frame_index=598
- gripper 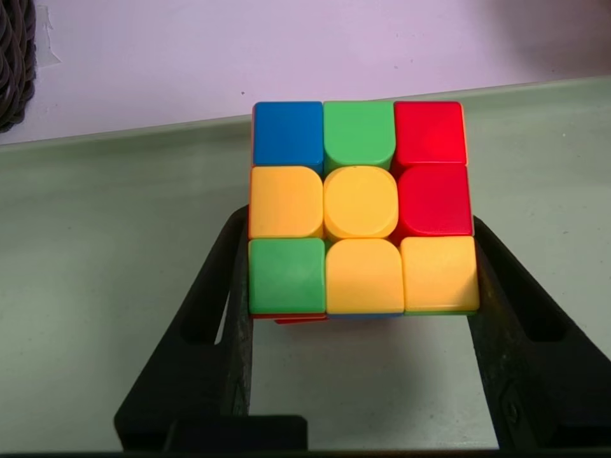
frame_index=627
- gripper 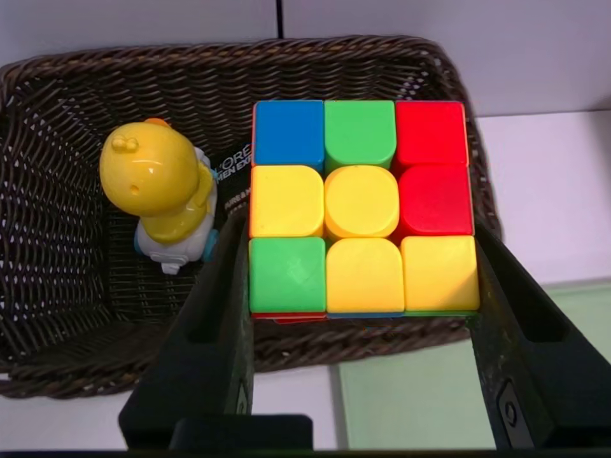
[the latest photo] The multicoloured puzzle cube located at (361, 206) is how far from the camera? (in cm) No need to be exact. around 11 centimeters
